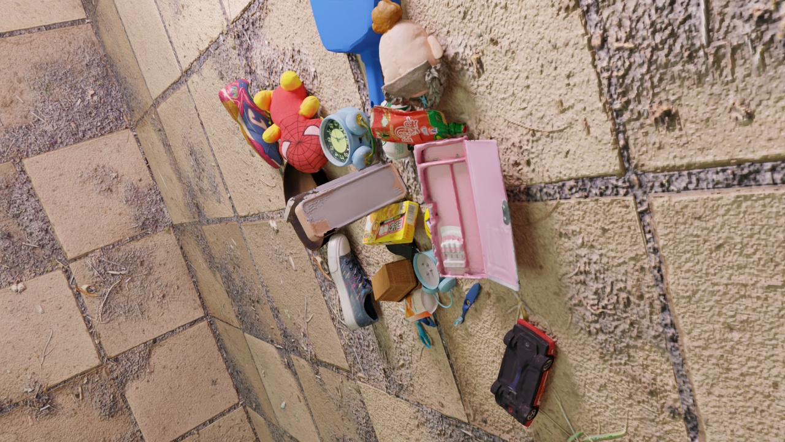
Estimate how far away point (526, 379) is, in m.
0.909
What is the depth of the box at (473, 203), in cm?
87.6
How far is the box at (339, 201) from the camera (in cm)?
103.3
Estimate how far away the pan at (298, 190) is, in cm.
134.9
